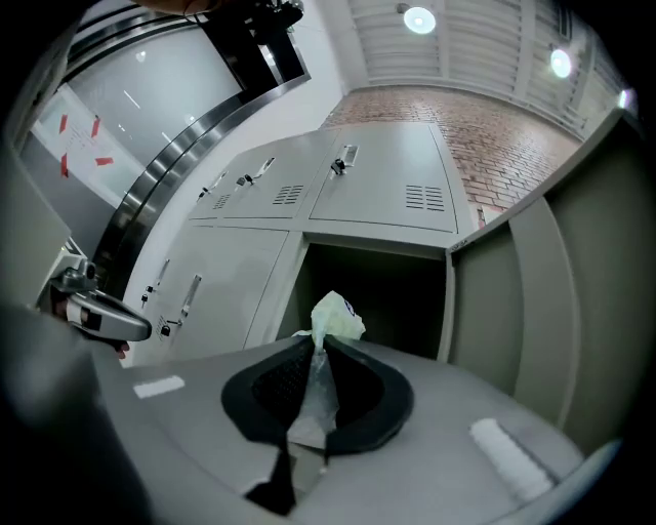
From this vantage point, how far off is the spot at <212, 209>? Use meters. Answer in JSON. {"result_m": 0.440}
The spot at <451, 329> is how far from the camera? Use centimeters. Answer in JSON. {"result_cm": 15.4}
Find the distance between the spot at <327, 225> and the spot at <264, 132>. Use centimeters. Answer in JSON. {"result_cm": 101.1}
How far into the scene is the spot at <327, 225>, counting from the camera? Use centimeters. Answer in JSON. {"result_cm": 27.3}
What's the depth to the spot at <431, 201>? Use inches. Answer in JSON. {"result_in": 9.3}
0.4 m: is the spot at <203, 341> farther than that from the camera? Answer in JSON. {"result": false}
